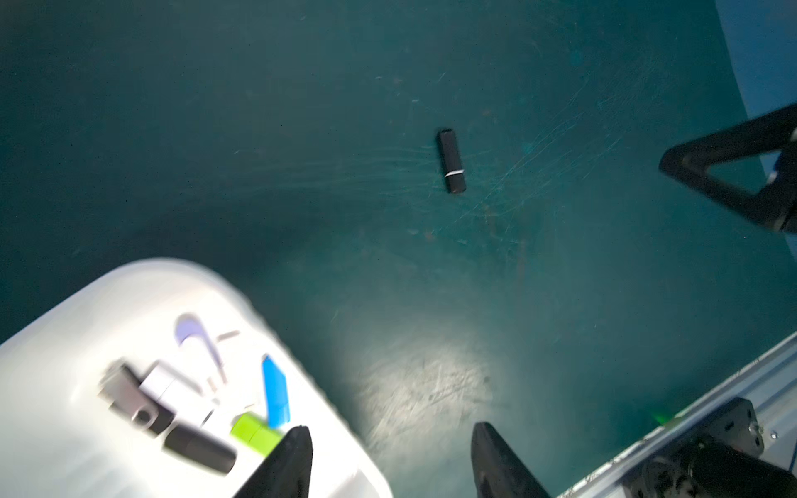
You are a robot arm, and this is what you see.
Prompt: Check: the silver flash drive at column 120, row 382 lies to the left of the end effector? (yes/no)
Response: yes

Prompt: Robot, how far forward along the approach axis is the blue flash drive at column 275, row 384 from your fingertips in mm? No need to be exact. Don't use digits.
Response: one hundred millimetres

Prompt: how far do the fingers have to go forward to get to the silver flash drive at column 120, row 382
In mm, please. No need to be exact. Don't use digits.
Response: eighty-five millimetres

